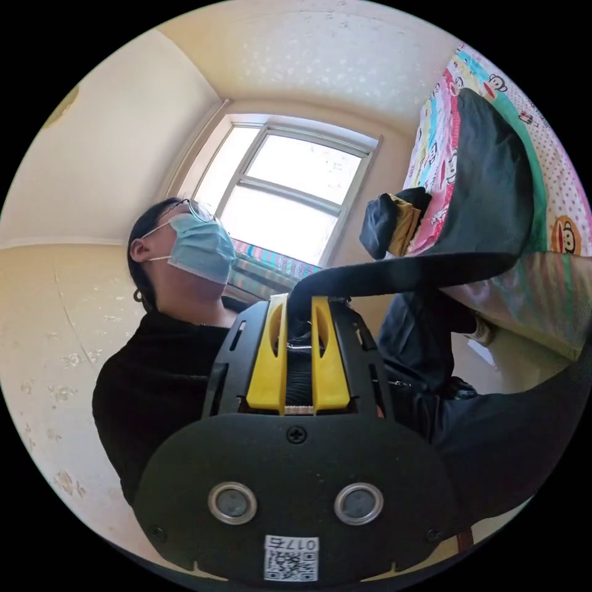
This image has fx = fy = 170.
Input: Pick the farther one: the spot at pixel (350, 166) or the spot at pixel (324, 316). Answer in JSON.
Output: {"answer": "spot at pixel (350, 166)"}
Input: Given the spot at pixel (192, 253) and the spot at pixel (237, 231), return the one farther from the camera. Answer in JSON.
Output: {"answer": "spot at pixel (237, 231)"}
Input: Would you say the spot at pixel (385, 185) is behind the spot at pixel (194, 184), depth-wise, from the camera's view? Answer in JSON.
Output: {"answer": false}
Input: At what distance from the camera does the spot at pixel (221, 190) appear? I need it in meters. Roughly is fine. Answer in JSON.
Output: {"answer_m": 1.6}
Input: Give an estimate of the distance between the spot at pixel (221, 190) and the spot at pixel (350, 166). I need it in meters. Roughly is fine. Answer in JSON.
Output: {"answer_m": 1.4}
